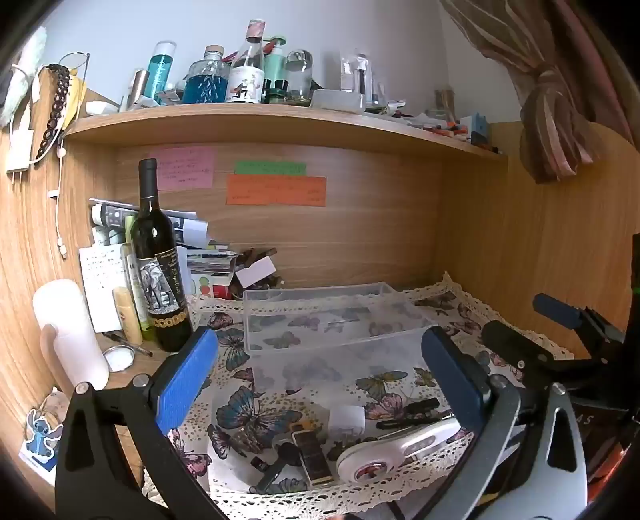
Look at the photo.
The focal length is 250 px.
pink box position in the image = Not in this picture
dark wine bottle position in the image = <162, 264>
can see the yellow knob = Nope
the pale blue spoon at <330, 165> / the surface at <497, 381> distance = Can't see any pale blue spoon
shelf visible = Yep
